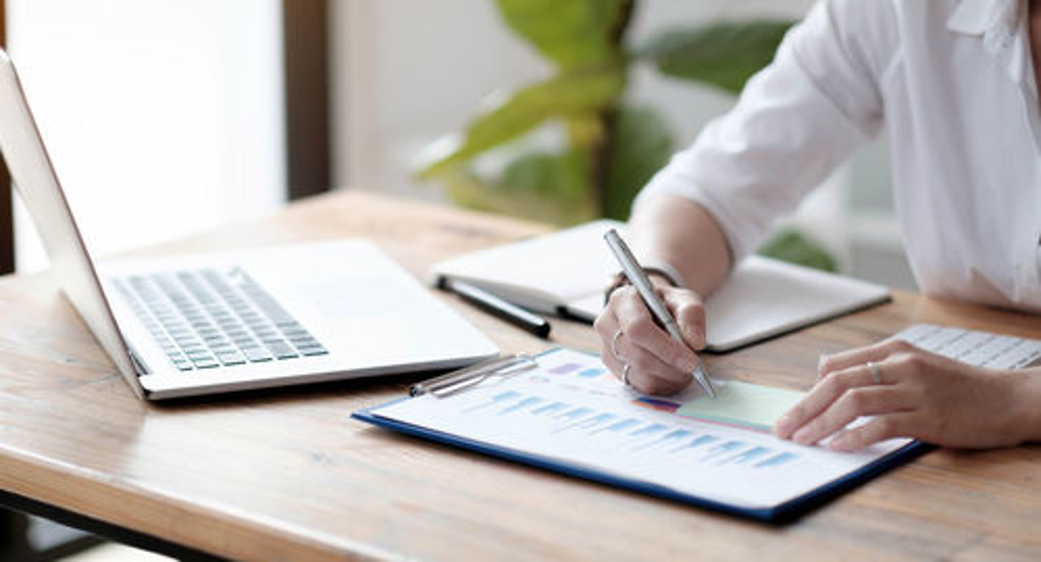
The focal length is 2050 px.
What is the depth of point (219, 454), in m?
1.252
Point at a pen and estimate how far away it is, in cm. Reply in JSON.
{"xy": [654, 302], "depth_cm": 139.5}
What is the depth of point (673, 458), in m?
1.223
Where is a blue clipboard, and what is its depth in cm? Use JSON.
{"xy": [656, 490], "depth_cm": 118.2}
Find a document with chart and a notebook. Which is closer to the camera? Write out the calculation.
Document with chart: pixel (640, 438), depth ≈ 125.9 cm
Notebook: pixel (594, 267), depth ≈ 165.7 cm
Compare the depths: 125.9 < 165.7
Closer: document with chart
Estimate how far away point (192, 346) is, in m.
1.420
